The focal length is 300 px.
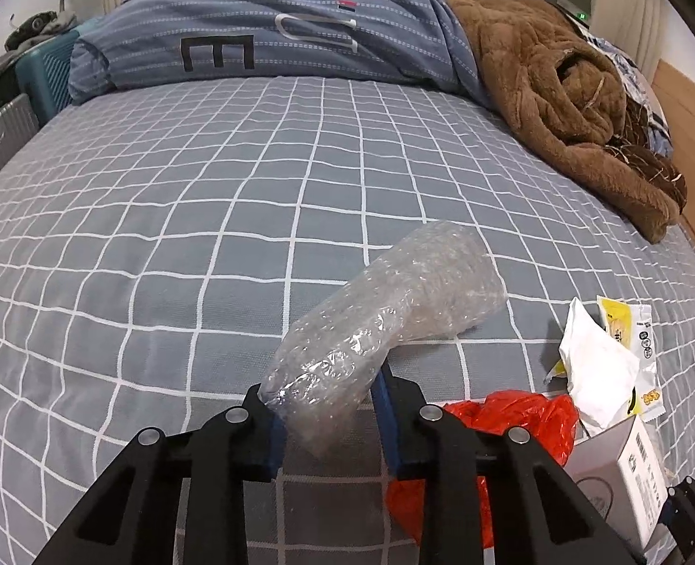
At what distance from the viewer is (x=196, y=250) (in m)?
0.176

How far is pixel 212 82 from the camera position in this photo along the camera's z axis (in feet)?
1.436

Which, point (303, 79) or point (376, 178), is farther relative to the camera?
point (303, 79)

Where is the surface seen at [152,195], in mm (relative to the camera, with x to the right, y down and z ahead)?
(-170, -78, 210)

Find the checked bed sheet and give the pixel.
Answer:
(167,239)

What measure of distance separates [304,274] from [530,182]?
1.135 ft

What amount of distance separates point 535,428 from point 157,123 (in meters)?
0.503

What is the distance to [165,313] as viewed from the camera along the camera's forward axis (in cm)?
14.7

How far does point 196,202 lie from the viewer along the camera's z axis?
207 mm

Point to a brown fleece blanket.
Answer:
(565, 96)

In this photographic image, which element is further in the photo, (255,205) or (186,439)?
(255,205)

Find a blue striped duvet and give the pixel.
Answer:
(262, 32)

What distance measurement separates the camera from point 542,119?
0.392m

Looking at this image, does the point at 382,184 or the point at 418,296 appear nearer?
the point at 418,296

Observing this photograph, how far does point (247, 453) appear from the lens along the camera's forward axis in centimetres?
6.4

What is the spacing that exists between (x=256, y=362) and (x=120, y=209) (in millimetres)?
191

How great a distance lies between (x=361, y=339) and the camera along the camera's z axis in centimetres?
9.7

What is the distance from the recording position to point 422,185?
0.266 metres

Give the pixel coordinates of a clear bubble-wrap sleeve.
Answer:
[383, 321]

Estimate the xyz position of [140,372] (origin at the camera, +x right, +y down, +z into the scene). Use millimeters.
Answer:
(-111, 48, 125)

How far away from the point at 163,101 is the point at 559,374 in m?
0.640
